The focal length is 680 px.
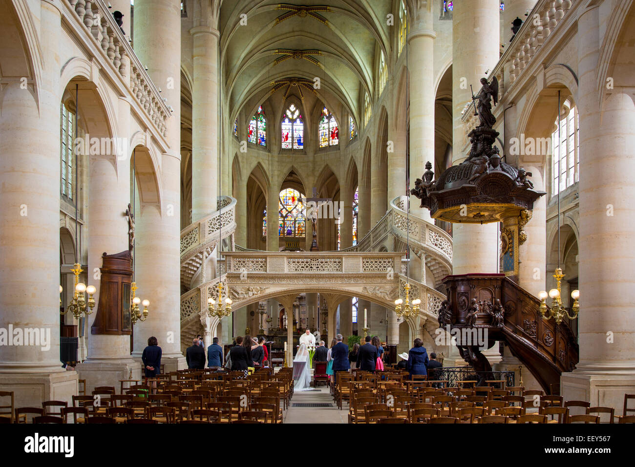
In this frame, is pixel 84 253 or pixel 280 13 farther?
pixel 280 13

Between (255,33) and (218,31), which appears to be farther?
(255,33)

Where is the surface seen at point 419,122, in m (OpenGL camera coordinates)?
(3.90, 4.23, -26.09)

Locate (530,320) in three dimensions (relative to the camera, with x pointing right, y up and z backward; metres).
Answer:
(3.72, -1.52, -11.92)

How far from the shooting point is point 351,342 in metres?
31.3

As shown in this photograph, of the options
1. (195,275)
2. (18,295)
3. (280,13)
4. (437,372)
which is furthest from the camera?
(280,13)

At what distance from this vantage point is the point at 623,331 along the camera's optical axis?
905 centimetres

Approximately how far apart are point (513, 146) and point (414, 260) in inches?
484

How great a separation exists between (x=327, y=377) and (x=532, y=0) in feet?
38.2

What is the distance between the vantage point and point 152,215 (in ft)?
58.3

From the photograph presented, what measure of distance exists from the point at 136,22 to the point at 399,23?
16.5m

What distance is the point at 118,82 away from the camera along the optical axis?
13484 mm

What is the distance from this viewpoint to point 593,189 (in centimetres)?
947

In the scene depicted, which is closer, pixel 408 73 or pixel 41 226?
pixel 41 226

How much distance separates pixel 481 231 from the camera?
51.5 ft

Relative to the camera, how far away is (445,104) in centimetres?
3762

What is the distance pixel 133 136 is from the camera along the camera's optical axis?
49.1 ft

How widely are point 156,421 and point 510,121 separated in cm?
991

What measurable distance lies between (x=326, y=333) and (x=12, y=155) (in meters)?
34.5

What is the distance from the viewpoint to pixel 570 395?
969 cm

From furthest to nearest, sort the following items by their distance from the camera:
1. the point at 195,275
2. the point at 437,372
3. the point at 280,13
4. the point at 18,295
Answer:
the point at 280,13 → the point at 195,275 → the point at 437,372 → the point at 18,295

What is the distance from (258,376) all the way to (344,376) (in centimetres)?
184

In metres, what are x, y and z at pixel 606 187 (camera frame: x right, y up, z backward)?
(3.94, 0.63, -9.30)
